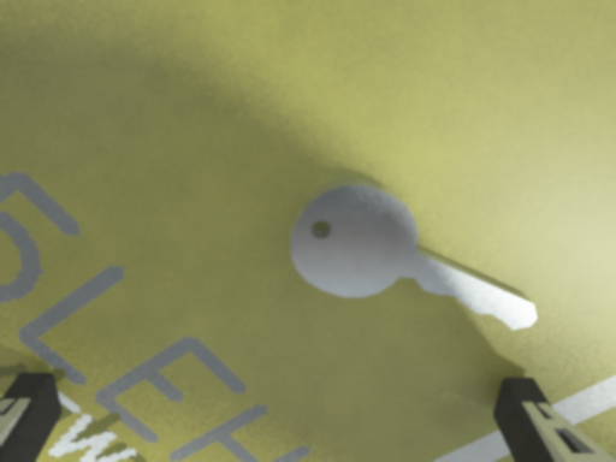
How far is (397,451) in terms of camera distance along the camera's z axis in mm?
130

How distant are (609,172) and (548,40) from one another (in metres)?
0.030

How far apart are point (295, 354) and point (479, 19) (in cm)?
7.8

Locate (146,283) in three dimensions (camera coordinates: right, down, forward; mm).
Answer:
(-34, 11, 104)

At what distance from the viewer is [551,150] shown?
94 millimetres

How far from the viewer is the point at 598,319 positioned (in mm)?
112

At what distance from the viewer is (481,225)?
0.100 meters

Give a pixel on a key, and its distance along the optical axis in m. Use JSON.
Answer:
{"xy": [385, 252], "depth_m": 0.098}

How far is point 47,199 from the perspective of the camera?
0.095m

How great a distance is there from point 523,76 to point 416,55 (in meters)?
0.020

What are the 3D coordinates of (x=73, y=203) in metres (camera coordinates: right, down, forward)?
(-0.046, -0.005, 0.096)

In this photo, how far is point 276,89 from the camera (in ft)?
0.285

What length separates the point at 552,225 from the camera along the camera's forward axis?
101 mm

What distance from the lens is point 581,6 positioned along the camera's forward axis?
0.270ft
